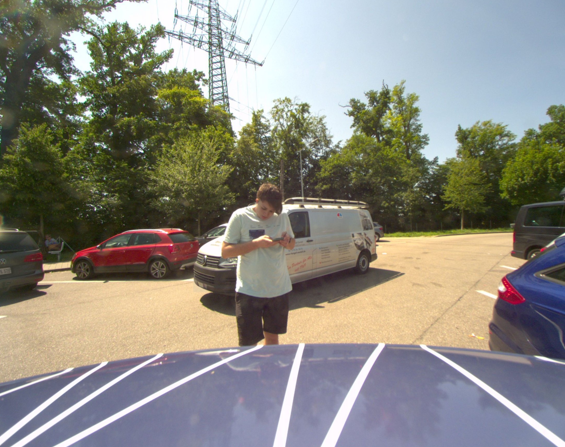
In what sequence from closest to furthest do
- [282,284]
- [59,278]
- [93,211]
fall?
[282,284], [59,278], [93,211]

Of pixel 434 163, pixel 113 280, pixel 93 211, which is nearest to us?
pixel 113 280

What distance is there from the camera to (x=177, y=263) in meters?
7.19

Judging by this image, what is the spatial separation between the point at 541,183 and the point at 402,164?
1393 centimetres

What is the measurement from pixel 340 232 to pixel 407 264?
410 cm

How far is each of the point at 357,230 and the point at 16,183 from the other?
1624 centimetres

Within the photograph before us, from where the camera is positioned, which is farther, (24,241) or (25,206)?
(25,206)

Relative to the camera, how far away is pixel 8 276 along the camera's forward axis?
5.85 m

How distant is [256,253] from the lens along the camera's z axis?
1.88 meters

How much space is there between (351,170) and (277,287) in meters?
29.6

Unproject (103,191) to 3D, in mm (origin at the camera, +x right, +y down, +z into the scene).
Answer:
(-15365, -2732, 22001)

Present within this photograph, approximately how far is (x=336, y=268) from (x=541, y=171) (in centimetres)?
3021

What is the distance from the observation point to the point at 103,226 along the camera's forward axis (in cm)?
2063

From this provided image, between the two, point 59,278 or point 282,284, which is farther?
point 59,278

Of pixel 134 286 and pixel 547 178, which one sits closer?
pixel 134 286

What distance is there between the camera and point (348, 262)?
612cm

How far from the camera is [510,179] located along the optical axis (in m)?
23.8

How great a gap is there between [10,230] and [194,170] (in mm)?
12945

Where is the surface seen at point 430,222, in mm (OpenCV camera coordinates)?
(22146, -171, 33329)

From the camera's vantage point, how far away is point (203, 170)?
62.6 ft

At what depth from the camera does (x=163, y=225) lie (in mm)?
21906

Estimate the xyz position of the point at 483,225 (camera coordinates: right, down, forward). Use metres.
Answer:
(33.97, 0.26, 36.89)

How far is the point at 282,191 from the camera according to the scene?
25.7m
